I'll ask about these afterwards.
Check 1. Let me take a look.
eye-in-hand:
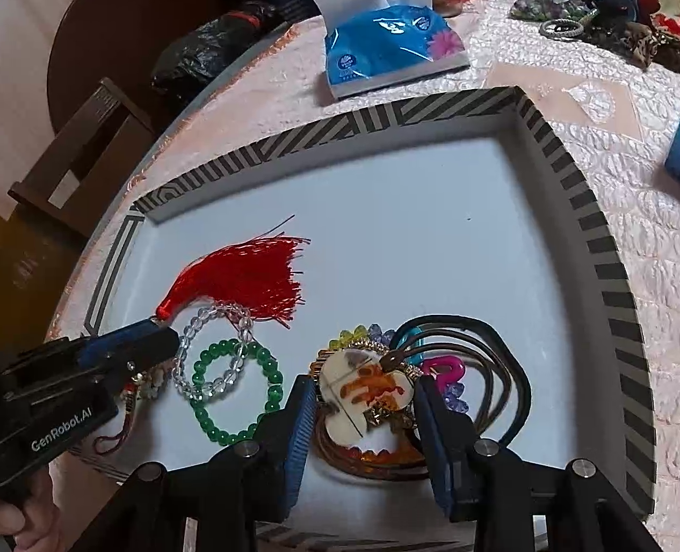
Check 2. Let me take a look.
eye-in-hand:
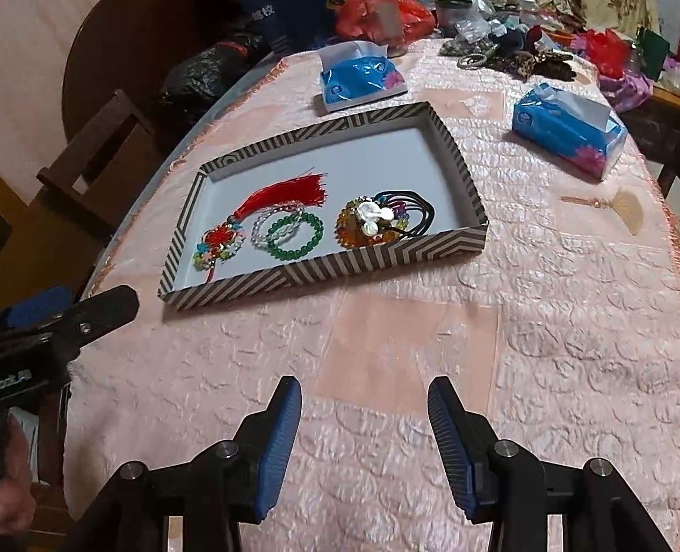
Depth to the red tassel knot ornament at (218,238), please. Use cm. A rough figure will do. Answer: Depth: 38 cm.
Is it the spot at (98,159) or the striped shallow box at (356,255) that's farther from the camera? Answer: It's the spot at (98,159).
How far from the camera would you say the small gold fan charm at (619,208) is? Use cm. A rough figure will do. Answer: Depth: 26 cm.
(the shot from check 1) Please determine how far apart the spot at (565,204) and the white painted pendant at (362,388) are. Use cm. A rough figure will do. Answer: Just about 13 cm.
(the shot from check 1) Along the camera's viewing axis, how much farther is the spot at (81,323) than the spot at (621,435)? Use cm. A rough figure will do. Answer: I'd say 21 cm.
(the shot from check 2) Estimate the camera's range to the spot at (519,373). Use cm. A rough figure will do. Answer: About 21 cm.
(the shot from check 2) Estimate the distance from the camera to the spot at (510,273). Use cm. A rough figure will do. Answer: Roughly 26 cm from the viewpoint.
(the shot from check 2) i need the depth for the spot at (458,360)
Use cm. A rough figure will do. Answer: 23 cm from the camera.
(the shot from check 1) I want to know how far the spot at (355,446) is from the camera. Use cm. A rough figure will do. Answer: Around 13 cm.
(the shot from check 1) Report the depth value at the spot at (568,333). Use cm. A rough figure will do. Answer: Estimated at 12 cm.
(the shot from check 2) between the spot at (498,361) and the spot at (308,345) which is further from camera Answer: Looks like the spot at (308,345).
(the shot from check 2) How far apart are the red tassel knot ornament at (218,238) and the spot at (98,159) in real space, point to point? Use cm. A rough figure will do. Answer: Just about 72 cm.
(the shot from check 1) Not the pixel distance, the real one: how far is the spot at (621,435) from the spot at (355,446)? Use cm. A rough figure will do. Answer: 11 cm or so.
